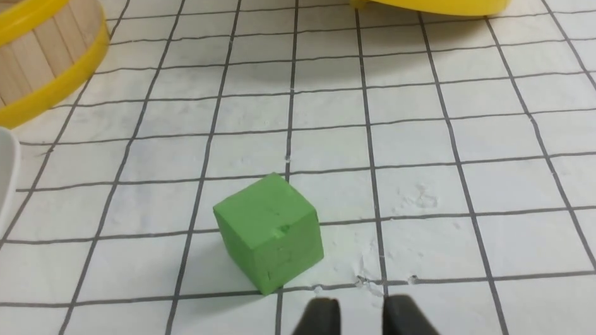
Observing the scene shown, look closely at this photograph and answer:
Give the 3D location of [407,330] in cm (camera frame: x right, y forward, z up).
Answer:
(1.8, 9.1, -2.7)

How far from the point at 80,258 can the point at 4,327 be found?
4.3 cm

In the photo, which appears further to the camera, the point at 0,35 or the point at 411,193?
the point at 0,35

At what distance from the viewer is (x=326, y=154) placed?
313 mm

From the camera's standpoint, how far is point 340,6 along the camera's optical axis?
1.434 ft

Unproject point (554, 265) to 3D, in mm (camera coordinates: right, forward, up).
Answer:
(111, 242, -43)

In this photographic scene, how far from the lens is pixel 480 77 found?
1.152 ft

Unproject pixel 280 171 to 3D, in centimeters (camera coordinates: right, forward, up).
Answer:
(-0.9, 30.7, -0.2)

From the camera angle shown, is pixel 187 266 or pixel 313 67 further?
pixel 313 67

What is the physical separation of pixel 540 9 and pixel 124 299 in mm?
336

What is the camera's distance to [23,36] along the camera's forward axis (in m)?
0.34

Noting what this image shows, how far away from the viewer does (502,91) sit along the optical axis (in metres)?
0.34

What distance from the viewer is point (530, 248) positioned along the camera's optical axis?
0.25 metres

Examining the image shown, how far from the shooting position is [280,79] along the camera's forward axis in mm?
373

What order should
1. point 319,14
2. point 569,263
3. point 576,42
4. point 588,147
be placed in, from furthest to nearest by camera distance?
point 319,14 > point 576,42 > point 588,147 > point 569,263

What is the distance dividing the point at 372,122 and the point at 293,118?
4.7 centimetres

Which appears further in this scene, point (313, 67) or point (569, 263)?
point (313, 67)

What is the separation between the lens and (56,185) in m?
0.32

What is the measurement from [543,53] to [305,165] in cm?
17.8

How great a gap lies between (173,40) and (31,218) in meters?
0.18

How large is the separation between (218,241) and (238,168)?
0.05 m

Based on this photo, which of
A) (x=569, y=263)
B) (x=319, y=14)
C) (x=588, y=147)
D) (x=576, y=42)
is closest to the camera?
(x=569, y=263)

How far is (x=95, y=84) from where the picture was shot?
1.285 feet
